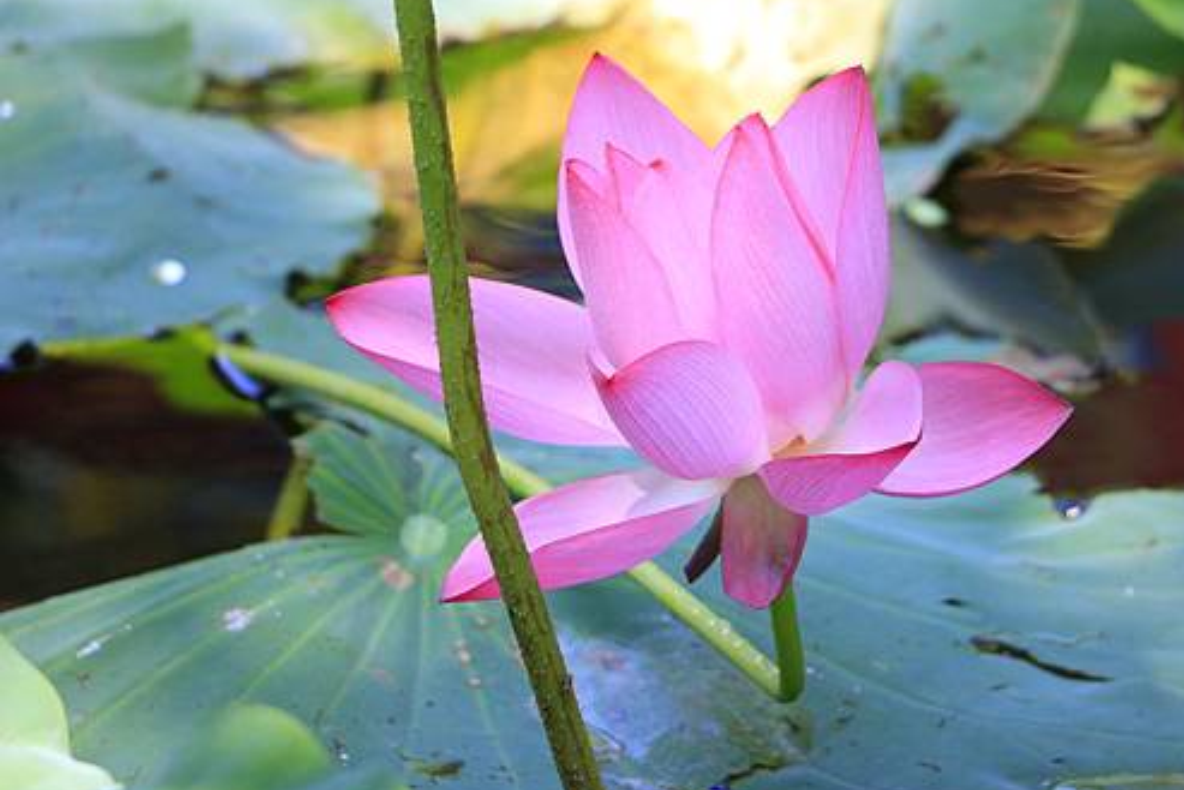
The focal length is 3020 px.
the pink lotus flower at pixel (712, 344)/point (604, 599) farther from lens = Point (604, 599).
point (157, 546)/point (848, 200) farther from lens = Point (157, 546).
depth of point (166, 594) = 99 centimetres.
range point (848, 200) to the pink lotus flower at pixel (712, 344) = 6 centimetres.
